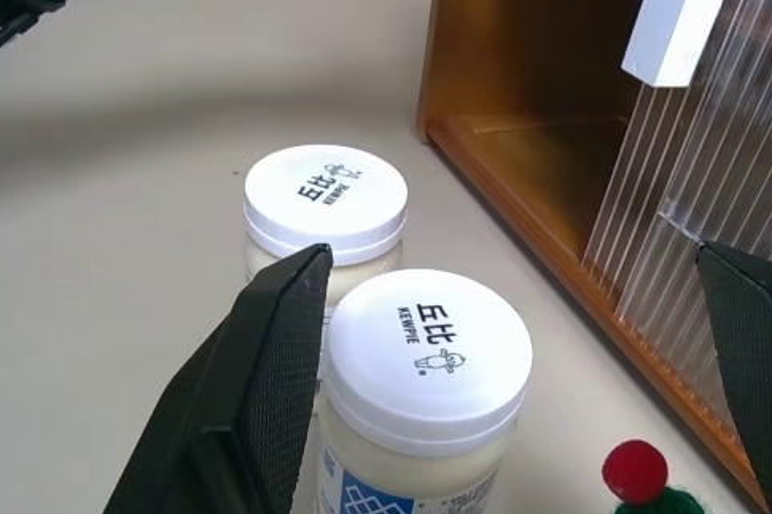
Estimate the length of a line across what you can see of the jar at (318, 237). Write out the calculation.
Physical size ≈ 4.8 cm
Opposite edges: (247, 237), (401, 237)
Apparent size = 401 - 247 = 154 px
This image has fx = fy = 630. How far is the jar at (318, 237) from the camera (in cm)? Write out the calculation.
Distance = focal length * physical size / apparent size = 630 * 4.8 / 154 = 19.6 cm
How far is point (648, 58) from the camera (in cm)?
22.0
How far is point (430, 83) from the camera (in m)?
0.395
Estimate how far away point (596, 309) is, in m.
0.291
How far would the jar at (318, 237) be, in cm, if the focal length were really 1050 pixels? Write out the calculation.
Distance = focal length * physical size / apparent size = 1050 * 4.8 / 154 = 32.7 cm
